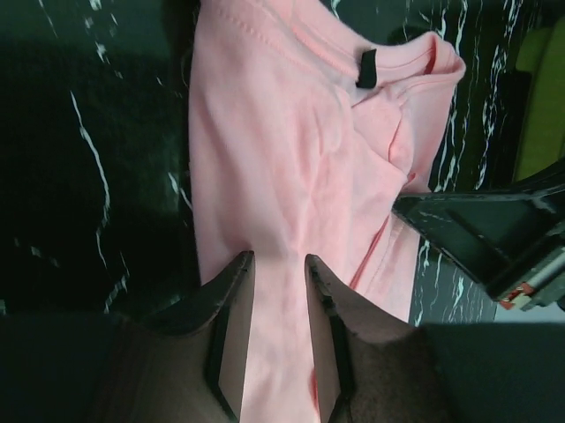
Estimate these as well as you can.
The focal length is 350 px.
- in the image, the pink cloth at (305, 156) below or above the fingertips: Above.
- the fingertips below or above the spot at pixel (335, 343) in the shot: Above.
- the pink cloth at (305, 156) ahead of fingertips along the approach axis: 3.6 cm.
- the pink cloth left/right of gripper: Right.
